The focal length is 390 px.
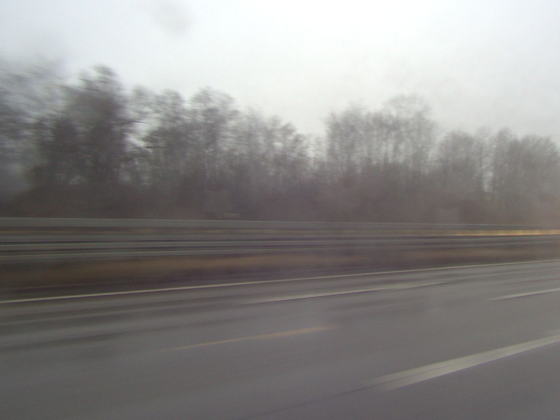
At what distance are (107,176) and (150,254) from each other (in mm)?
27859

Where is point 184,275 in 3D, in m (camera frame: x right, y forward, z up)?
(-2.09, 8.76, -1.39)

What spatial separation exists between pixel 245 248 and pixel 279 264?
967 millimetres

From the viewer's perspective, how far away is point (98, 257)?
9.25 meters

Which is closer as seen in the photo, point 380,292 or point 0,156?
point 380,292

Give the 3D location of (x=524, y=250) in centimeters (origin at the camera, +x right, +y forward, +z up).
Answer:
(938, 1433, -147)

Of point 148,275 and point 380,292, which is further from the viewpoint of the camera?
point 148,275

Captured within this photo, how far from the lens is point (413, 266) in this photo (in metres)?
11.7

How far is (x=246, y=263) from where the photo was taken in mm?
9600

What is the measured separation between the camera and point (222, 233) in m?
10.3

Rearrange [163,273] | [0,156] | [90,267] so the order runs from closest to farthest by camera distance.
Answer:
[90,267], [163,273], [0,156]

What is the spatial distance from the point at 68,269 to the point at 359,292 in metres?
5.89

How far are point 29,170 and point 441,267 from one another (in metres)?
32.2

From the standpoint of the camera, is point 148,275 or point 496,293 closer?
point 496,293

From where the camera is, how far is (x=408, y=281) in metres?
8.51

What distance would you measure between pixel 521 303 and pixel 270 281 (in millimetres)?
5565

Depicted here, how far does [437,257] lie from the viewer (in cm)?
1232

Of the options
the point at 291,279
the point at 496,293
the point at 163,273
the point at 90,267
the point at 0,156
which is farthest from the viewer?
the point at 0,156

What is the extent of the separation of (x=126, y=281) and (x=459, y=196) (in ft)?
156

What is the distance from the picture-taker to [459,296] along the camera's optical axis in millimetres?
7058

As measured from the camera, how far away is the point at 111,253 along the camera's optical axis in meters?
8.79

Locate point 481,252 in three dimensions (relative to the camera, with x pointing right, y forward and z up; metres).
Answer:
(7.10, 13.25, -1.43)

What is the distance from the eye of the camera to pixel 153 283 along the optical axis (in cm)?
846
